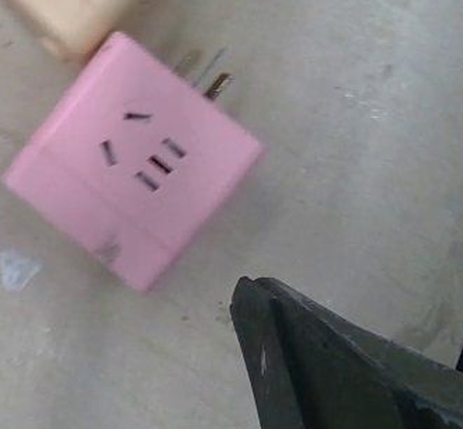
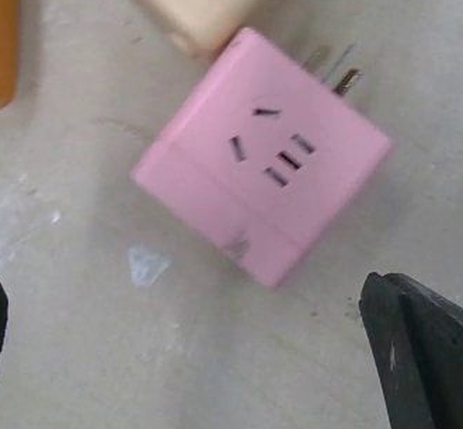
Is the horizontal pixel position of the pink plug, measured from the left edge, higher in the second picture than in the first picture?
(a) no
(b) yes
b
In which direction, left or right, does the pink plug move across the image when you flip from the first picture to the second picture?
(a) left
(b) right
b
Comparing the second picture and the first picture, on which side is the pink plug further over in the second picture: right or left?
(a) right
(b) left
a
